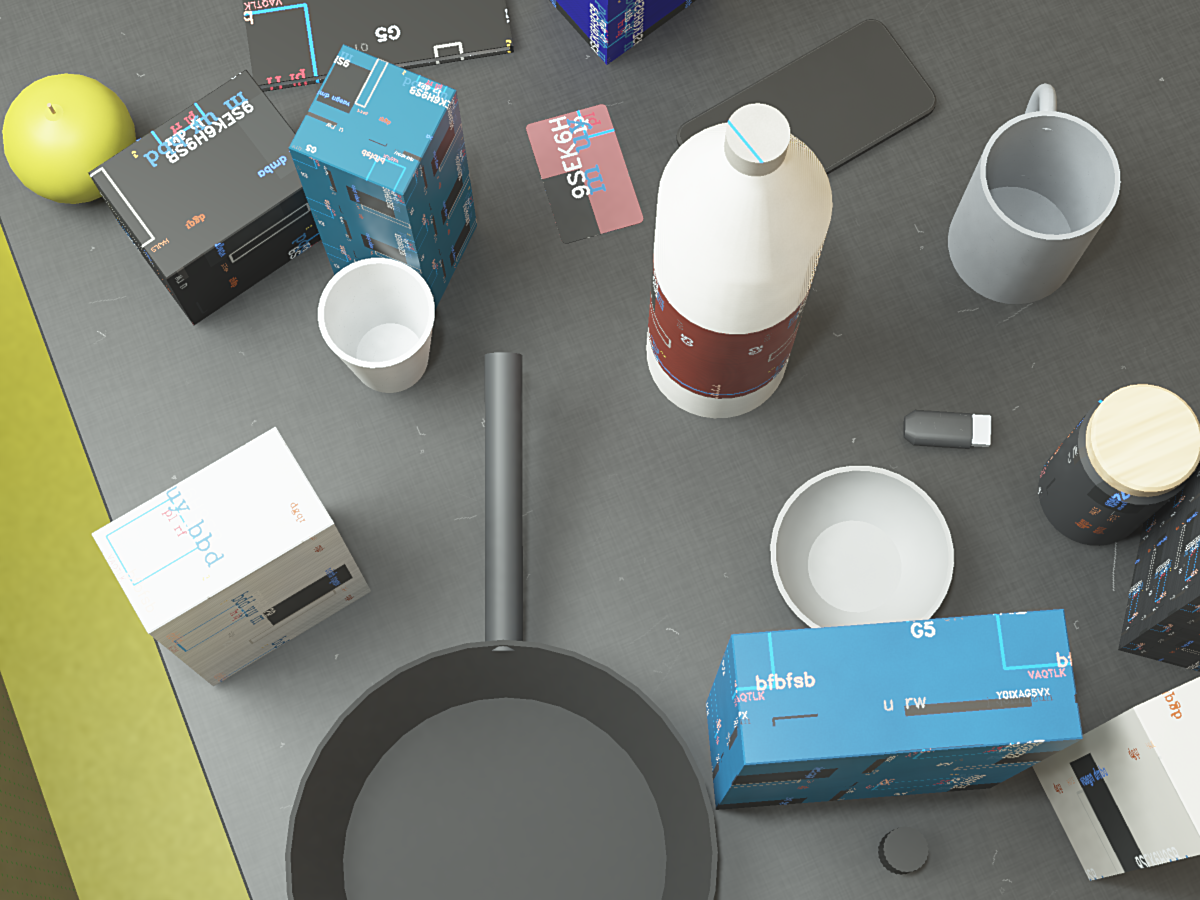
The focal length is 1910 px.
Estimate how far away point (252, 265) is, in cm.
117.4
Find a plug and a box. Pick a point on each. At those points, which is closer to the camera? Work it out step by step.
Plug: at (947, 429), depth ≈ 116.1 cm
Box: at (233, 560), depth ≈ 97.5 cm
Compare the depths: 97.5 < 116.1
Closer to the camera: box
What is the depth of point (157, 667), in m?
2.046
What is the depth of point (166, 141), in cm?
113.8
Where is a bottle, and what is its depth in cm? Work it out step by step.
Pixel: (734, 261)
Opposite edges: (654, 254), (815, 267)
Apparent size = √((815 − 654)² + (267 − 254)²) = 162 px
True size ≈ 8.5 cm
Distance from the camera = focal length × true size / apparent size = 1910 × 8.5 / 162 = 100.2 cm
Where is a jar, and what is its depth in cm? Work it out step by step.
Pixel: (1120, 464)
Opposite edges: (1081, 420), (1158, 509)
Apparent size = √((1158 − 1081)² + (509 − 420)²) = 118 px
True size ≈ 6.4 cm
Distance from the camera = focal length × true size / apparent size = 1910 × 6.4 / 118 = 103.6 cm
